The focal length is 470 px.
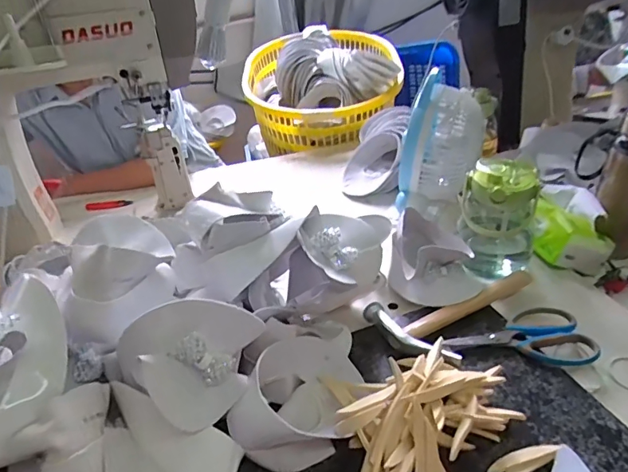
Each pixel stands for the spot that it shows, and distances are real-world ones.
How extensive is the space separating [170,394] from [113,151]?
92.2cm

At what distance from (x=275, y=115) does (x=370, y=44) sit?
1.613ft

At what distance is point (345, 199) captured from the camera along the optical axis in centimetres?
99.3

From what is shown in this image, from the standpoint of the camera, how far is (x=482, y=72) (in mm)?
1090

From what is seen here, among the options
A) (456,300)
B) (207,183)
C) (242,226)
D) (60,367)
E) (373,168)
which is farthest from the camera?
(207,183)

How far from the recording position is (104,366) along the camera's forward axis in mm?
477

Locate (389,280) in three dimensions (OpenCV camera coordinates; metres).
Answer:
(0.114, 0.067, 0.708)

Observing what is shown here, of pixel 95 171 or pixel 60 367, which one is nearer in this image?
pixel 60 367

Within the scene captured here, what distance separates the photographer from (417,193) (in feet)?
2.846

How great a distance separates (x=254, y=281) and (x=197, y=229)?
99mm

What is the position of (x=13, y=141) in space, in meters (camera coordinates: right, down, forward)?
(-0.520, -0.163, 0.805)

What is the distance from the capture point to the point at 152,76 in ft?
2.660

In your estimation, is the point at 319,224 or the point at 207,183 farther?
the point at 207,183

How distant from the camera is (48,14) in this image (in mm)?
718

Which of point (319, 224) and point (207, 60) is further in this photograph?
point (207, 60)

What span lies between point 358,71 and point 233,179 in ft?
1.523

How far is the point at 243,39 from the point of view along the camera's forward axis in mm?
2013

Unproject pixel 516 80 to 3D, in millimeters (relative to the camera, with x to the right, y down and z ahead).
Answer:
(463, -357, 1067)

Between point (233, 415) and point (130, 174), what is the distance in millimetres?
861

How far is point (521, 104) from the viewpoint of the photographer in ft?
3.546

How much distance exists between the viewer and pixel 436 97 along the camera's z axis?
823 millimetres

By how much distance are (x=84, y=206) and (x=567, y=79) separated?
113.0cm

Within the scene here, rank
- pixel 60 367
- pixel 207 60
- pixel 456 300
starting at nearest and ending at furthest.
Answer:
pixel 60 367 → pixel 456 300 → pixel 207 60
